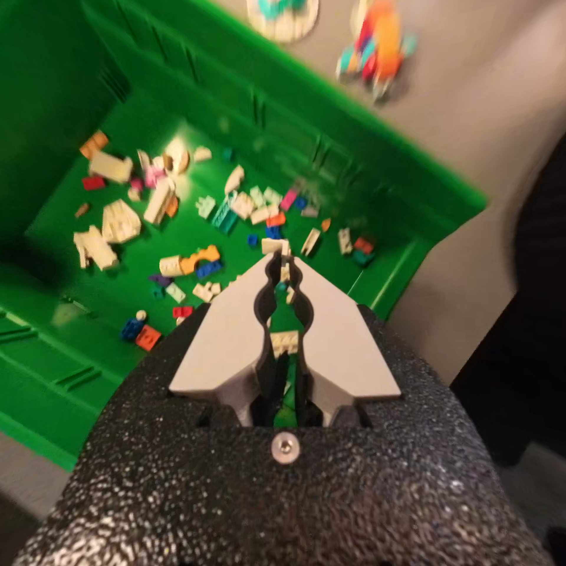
Work out how far the surface at x=110, y=37 is from the camera's viewpoint.
Approx. 0.165 m
What distance separates the surface at x=117, y=73 from the camera?
Approx. 0.191 m
What's the as-the-crow-flies distance from the surface at x=406, y=142 to the surface at x=117, y=73?
Approx. 0.231 m
So how far away from us is the surface at x=102, y=71 in this picture?
Approx. 0.183 m
